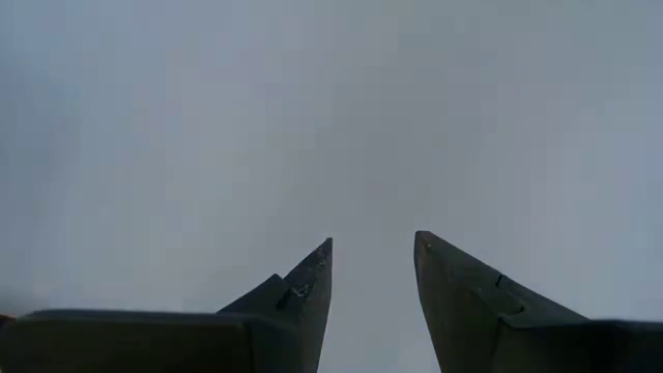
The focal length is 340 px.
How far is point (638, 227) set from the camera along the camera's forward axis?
22.5cm

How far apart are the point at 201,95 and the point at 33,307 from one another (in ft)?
0.624

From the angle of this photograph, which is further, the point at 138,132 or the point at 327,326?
the point at 327,326

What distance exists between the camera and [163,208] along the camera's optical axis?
216 mm

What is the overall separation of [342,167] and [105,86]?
5.94 inches

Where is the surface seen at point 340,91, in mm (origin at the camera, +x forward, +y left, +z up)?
(202, -3, 59)

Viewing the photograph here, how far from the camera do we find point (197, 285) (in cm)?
22.9

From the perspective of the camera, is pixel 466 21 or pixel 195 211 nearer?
pixel 466 21

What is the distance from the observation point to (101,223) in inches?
8.57

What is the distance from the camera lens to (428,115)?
0.206m

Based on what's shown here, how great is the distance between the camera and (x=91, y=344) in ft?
0.117

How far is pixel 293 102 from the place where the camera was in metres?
0.203

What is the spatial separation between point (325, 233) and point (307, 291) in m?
0.156

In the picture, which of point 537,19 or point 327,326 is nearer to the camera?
point 537,19

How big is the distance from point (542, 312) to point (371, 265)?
17.3 cm

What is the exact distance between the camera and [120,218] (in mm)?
217

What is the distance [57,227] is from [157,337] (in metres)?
0.245

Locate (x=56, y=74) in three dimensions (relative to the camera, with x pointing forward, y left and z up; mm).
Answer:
(197, 165, 69)

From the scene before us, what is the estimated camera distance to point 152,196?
0.214 m

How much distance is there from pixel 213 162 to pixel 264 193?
0.121 ft

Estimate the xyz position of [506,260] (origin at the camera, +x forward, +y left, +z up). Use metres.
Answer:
(0.229, -0.118, -0.048)
